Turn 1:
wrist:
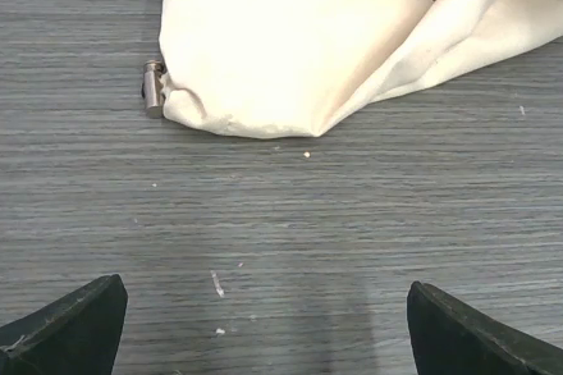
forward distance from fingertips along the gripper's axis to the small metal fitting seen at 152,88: 9 cm
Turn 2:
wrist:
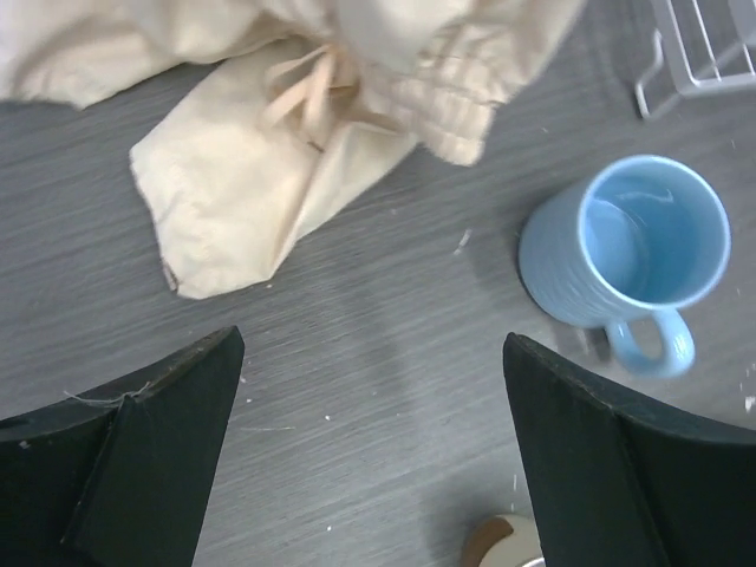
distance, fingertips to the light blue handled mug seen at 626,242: 27 cm
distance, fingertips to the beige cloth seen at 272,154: 23 cm
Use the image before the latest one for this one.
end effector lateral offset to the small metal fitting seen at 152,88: 5 cm left
